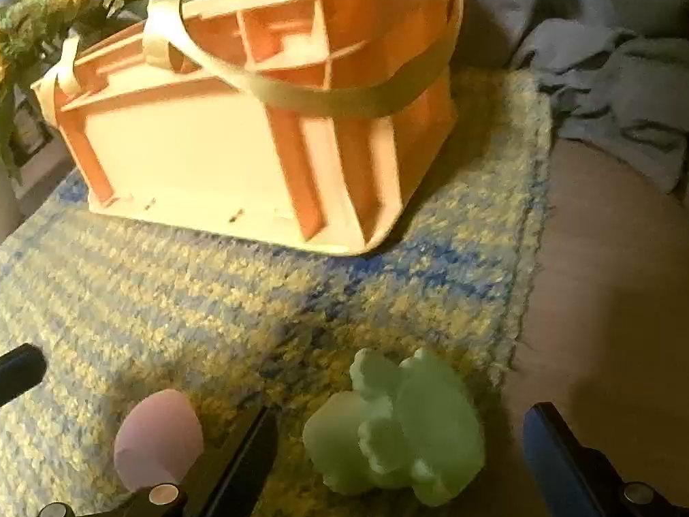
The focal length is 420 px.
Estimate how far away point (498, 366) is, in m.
0.18
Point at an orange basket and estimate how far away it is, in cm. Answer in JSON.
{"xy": [289, 111], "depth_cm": 17.0}
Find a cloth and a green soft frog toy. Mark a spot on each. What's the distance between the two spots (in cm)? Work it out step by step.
Cloth: at (129, 310), depth ≈ 21.9 cm
Green soft frog toy: at (406, 424), depth ≈ 12.5 cm
Offset in the image plane ≈ 17.0 cm
Depth offset = 21.9 - 12.5 = 9.4 cm
Straight-line distance = √(offset in the image plane² + depth offset²) = √(17.0² + 9.4²) = 19.4 cm
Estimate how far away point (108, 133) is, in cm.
23.0
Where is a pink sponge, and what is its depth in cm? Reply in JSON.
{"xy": [160, 440], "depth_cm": 12.8}
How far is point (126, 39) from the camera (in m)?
0.15
